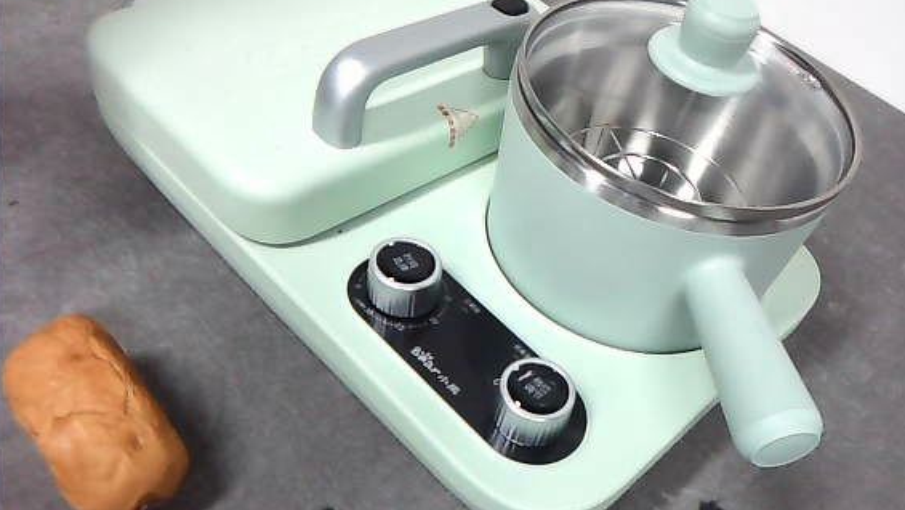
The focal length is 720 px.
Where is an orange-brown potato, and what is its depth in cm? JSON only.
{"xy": [95, 416], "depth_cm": 28.6}
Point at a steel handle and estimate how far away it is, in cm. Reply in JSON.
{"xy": [407, 63], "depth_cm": 33.8}
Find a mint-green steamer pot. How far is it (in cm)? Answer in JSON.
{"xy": [633, 252], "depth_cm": 29.8}
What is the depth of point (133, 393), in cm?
29.7
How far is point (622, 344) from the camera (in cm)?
34.4
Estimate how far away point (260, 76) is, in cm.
36.0
